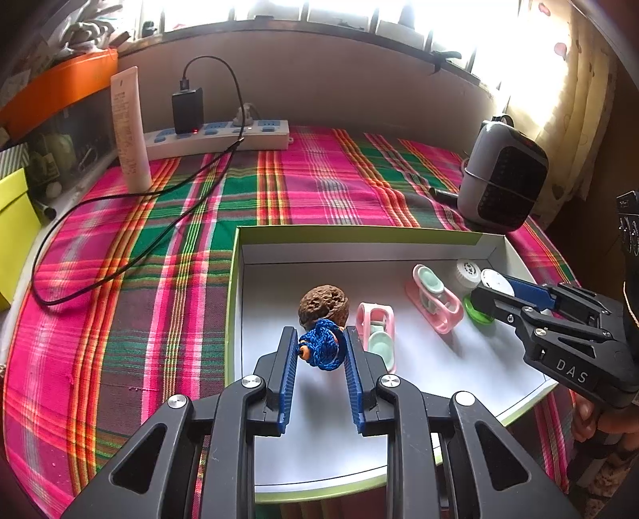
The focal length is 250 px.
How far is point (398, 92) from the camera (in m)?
0.405
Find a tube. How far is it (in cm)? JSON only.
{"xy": [140, 173], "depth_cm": 20.4}
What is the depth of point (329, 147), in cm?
34.3
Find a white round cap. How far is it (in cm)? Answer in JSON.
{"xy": [493, 280], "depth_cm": 15.4}
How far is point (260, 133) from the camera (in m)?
0.290
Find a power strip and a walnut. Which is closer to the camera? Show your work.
Power strip: pixel (269, 134), depth ~ 29.2 cm
Walnut: pixel (327, 302), depth ~ 13.0 cm
Depths: 13.0 < 29.2
Closer: walnut
